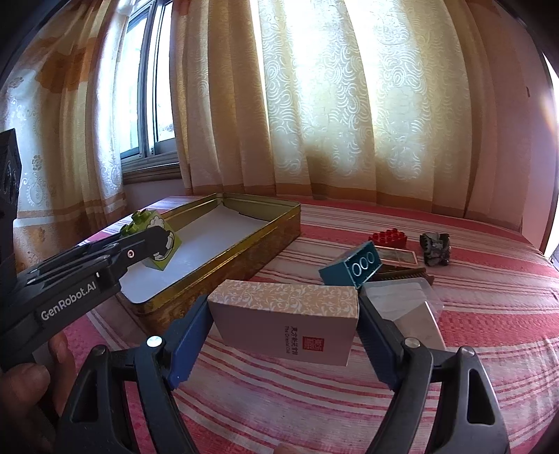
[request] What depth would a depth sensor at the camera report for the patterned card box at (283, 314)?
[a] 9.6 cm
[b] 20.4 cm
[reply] [a]
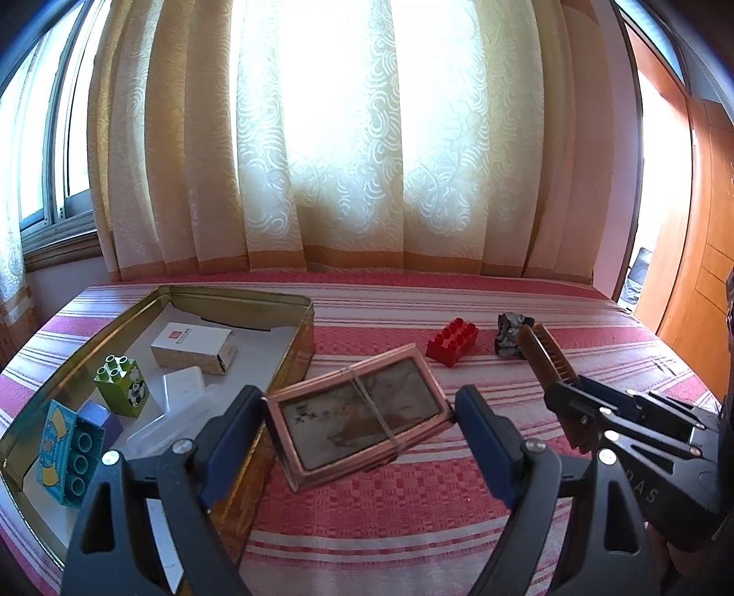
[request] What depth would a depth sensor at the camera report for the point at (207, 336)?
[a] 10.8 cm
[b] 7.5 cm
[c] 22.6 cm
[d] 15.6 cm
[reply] [c]
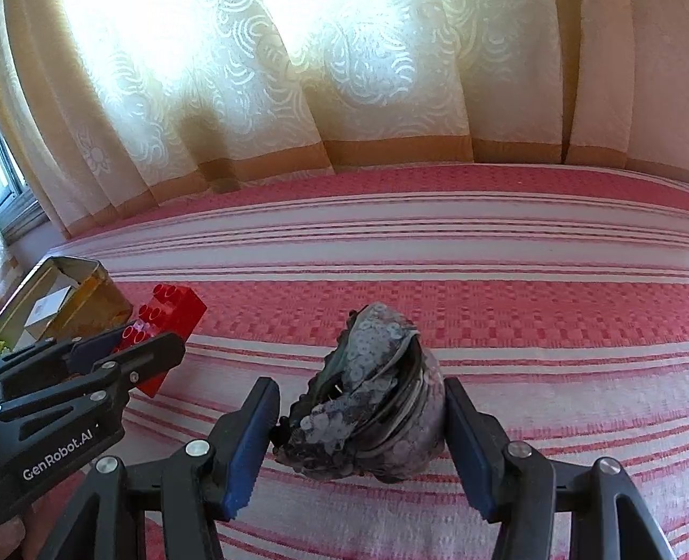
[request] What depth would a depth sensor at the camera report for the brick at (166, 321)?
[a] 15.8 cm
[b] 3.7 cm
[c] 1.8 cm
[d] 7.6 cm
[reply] [a]
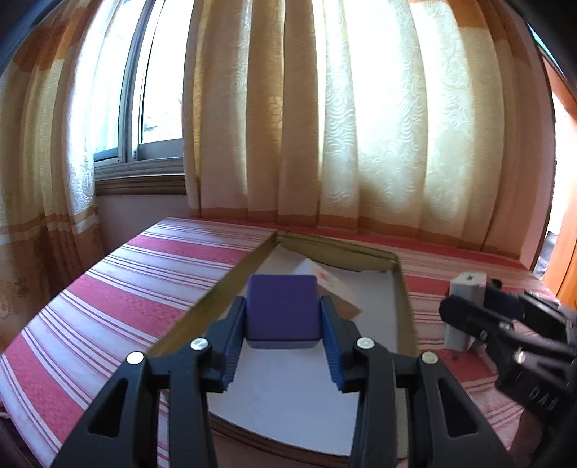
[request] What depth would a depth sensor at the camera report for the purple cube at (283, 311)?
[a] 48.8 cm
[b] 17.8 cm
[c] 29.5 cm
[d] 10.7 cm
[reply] [d]
